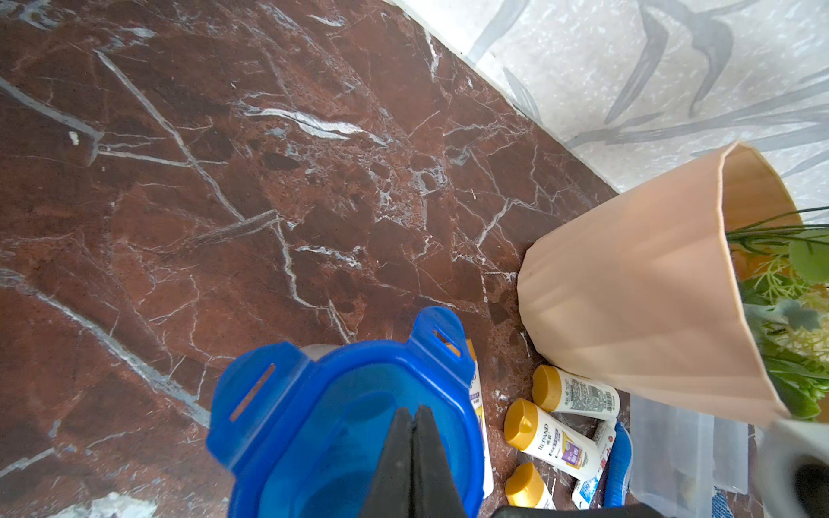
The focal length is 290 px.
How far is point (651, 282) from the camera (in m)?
0.198
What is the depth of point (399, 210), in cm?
28.8
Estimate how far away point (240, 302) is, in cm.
21.2
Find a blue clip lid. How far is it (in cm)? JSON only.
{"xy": [272, 434], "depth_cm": 8.5}
